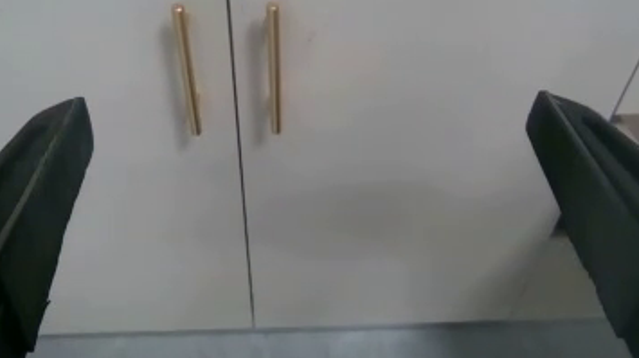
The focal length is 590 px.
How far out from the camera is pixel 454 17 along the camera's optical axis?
0.542 metres

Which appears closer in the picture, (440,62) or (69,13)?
(69,13)

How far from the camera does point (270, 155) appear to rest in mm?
658

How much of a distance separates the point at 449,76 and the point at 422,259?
338mm

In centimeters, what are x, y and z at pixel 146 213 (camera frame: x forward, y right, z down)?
(70.9, -21.3, 4.2)

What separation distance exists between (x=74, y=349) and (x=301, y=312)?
1.409 ft

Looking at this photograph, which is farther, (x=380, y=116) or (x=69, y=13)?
(x=380, y=116)

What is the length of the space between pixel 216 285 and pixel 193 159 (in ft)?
0.892

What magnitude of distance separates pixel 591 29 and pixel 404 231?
342mm

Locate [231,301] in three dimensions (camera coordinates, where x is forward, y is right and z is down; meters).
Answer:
(0.894, -0.135, 0.184)

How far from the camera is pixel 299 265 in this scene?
83.5 cm

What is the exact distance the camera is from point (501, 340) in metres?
1.105

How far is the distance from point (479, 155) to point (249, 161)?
0.266 metres

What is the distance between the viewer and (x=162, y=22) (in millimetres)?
507

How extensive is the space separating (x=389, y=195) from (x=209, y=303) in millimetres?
342

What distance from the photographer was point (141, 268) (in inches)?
31.45

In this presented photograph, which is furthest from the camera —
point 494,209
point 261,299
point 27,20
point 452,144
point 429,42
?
point 261,299

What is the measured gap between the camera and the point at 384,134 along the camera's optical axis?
2.140ft

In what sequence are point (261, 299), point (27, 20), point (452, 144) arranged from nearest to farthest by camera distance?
point (27, 20) → point (452, 144) → point (261, 299)

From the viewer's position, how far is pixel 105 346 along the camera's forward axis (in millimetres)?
1043

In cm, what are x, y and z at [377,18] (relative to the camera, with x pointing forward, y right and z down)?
(53.3, 5.1, -14.6)

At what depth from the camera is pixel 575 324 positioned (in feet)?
3.713
